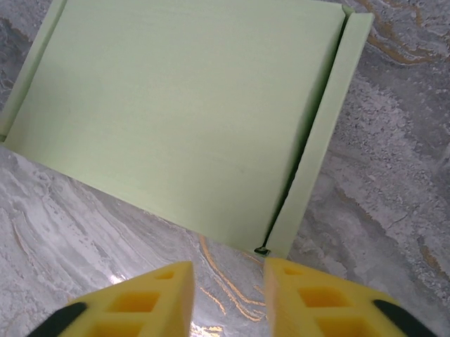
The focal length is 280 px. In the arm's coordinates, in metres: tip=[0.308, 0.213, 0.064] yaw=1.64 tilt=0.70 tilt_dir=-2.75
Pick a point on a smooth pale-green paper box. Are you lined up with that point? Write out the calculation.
Smooth pale-green paper box: at (193, 109)
Where the gripper would land, going straight down: (254, 257)
Gap right in the image: about -0.015 m
Gap up in the image: about 0.063 m
Image right, in the arm's axes = (cos(yaw), sin(yaw)) = (cos(1.64), sin(1.64)) = (-0.069, 0.998)
Image up, in the arm's axes = (-sin(yaw), cos(yaw)) = (-0.998, -0.069)
Move = gap right * image right + gap up * image up = -0.015 * (-0.069, 0.998) + 0.063 * (-0.998, -0.069) = (-0.062, -0.019) m
New position = tip + move = (0.308, 0.213) + (-0.062, -0.019) = (0.246, 0.194) m
Length of the move = sqrt((-0.062)^2 + (-0.019)^2) = 0.065 m
Lined up (within 0.02 m)? 0.065 >= 0.02, so no
